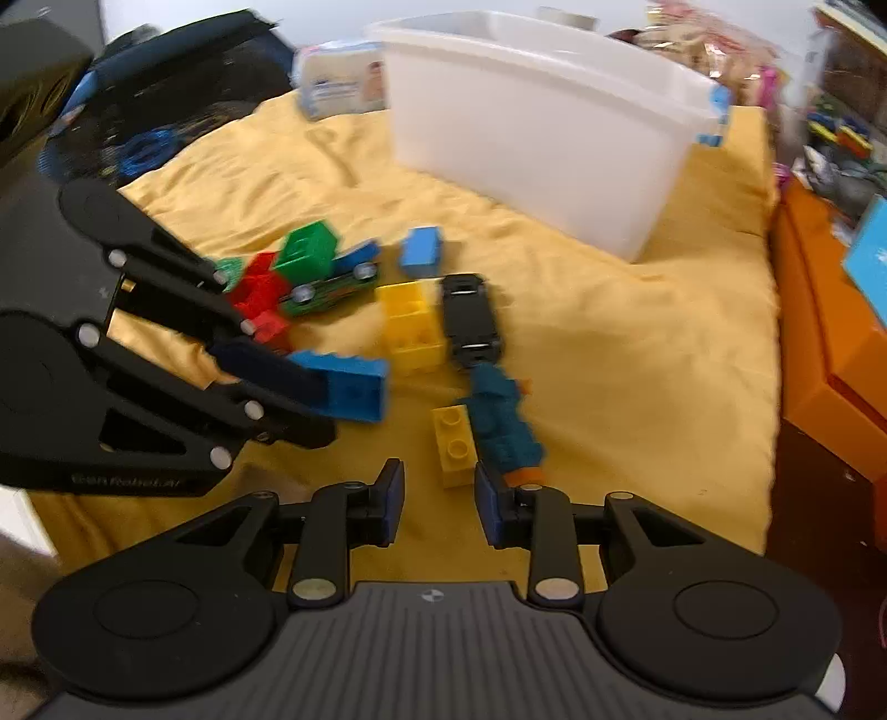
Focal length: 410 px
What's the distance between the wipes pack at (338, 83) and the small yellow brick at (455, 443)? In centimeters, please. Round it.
44 centimetres.
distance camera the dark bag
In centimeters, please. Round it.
72 centimetres.
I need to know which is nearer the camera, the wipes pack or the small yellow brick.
The small yellow brick.
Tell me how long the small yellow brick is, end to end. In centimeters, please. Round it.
4 centimetres.
